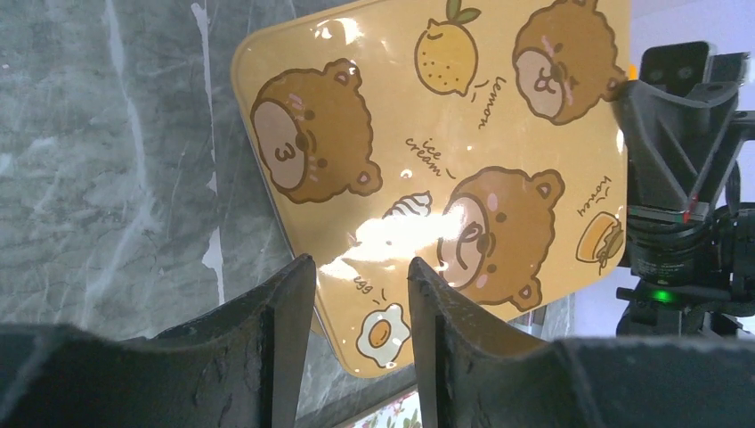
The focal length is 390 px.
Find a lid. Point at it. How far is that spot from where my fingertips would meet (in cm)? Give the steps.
Where the fingertips would meet: pixel (360, 261), depth ≈ 14.9 cm
Lid: pixel (436, 135), depth ≈ 18.1 cm
Ahead = object depth - fingertip depth = 18.1 - 14.9 = 3.2 cm
Right of the fingertips ≈ 3.4 cm
Down from the fingertips ≈ -5.5 cm
Straight-line distance = √(ahead² + right² + down²) = √(3.2² + 3.4² + (-5.5)²) = 7.2 cm
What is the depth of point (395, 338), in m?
0.207
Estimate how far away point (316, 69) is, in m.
0.158
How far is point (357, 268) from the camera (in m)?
0.192
